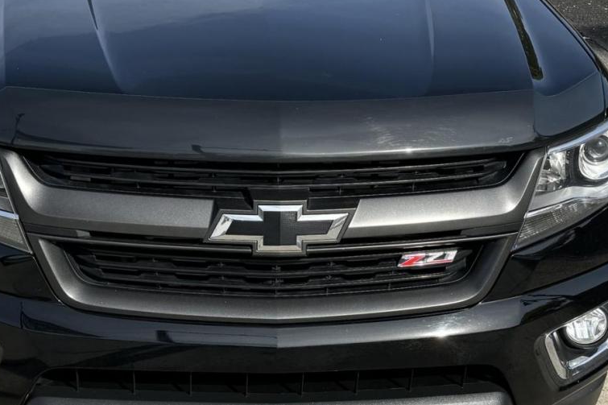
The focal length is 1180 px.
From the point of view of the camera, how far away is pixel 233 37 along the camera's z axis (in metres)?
2.90

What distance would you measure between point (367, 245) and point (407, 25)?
0.78m

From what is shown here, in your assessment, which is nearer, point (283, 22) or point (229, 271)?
point (229, 271)

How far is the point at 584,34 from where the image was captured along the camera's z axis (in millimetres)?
8528

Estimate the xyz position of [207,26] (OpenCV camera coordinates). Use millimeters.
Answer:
(-246, -446, 2971)

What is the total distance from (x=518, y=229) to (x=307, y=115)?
538 mm

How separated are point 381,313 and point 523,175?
0.45 m

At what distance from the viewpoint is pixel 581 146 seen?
2.76 metres

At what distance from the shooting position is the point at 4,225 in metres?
2.54

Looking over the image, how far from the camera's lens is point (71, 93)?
2.58m

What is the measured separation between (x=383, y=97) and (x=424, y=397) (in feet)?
2.19

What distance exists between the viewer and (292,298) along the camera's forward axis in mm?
2560

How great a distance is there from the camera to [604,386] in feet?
12.3

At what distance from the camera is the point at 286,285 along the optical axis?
256 centimetres

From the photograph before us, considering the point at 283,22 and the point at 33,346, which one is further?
the point at 283,22

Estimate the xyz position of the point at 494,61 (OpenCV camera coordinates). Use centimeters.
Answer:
(47, -34, 288)

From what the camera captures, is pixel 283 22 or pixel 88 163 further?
pixel 283 22

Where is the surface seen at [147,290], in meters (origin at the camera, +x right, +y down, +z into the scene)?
(-0.34, 0.19, 2.55)

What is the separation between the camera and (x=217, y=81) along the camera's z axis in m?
2.66

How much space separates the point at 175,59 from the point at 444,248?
0.77m

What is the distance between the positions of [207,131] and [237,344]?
1.49ft
